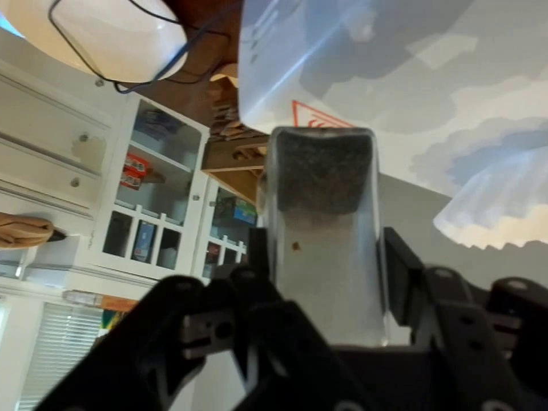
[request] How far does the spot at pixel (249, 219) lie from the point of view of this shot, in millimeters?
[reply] Around 2451 mm
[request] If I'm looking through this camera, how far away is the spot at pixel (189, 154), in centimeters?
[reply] Around 213.1 cm
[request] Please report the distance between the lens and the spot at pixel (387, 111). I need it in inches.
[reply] Around 9.4 in
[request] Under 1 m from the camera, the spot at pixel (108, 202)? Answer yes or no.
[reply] No
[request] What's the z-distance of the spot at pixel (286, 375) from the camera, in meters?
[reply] Around 0.080 m
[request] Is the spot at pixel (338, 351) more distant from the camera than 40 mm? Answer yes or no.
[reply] Yes
